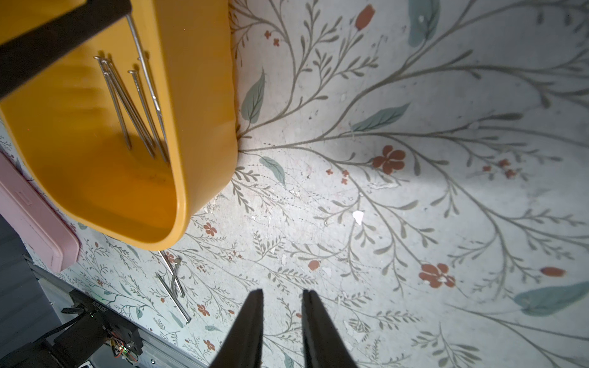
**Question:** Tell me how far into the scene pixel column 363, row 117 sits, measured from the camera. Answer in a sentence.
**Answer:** The depth is 11.9 centimetres.

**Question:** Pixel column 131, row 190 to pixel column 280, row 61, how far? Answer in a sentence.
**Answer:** The distance is about 15.7 centimetres.

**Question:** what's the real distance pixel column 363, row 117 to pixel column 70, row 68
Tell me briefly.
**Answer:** roughly 22.6 centimetres

